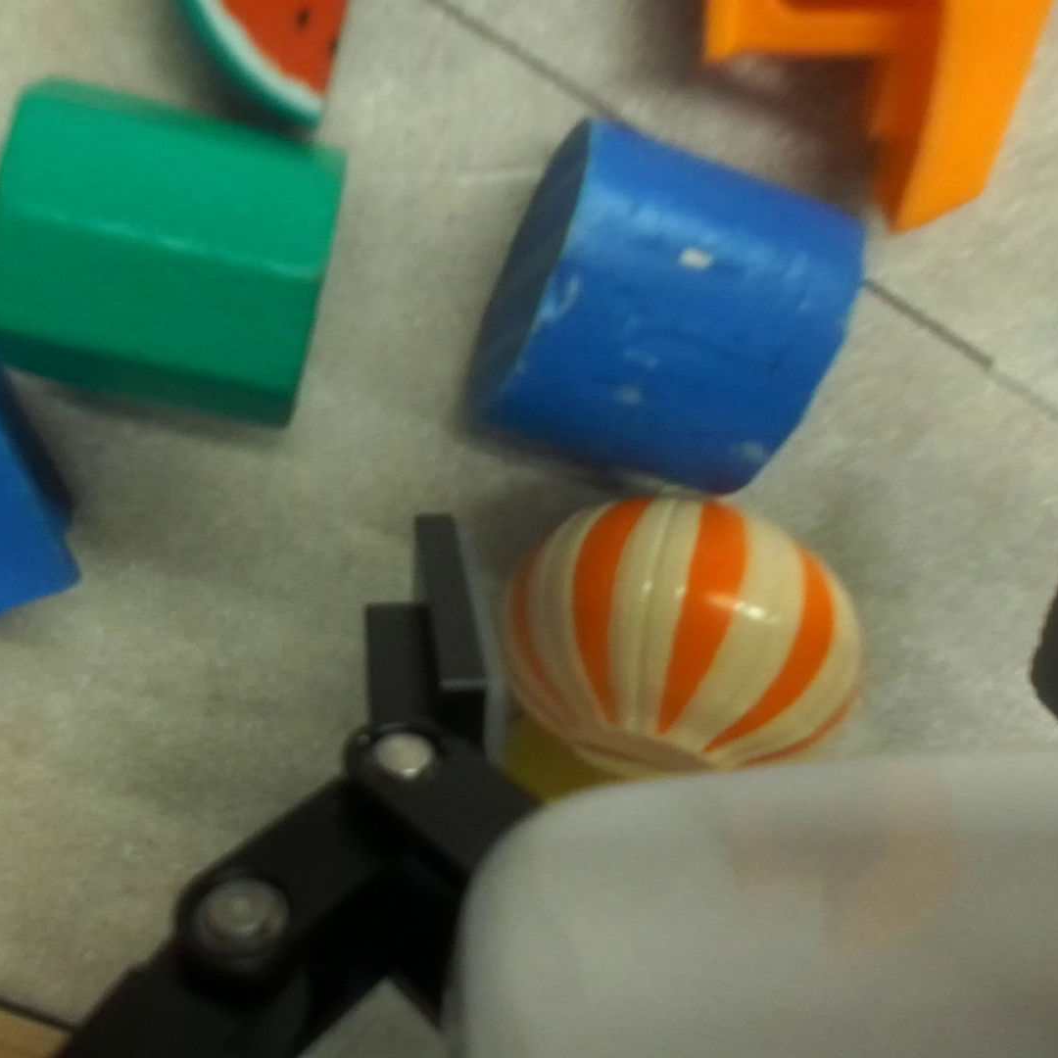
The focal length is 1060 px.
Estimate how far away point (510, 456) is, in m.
0.178
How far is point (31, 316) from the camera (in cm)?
12.8
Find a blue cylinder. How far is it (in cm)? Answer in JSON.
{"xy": [671, 305], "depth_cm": 13.4}
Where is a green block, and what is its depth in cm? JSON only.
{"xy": [164, 257], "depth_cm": 12.5}
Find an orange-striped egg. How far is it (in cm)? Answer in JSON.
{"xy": [682, 630], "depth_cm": 14.4}
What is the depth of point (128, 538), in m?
0.187
